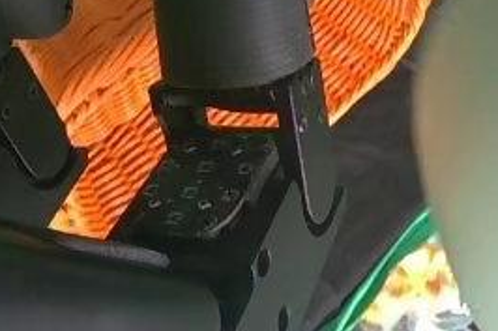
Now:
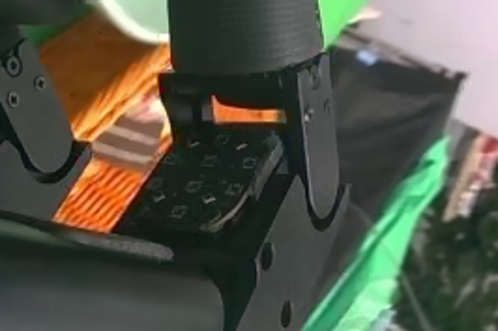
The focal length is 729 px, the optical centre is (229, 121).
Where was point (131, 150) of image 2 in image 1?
hidden
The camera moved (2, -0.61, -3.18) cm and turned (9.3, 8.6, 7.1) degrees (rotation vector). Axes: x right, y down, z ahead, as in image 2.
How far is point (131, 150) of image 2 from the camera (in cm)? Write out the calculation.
Match in image 1: hidden, so can't triangulate
Depth by eye ≈ 47.4 cm
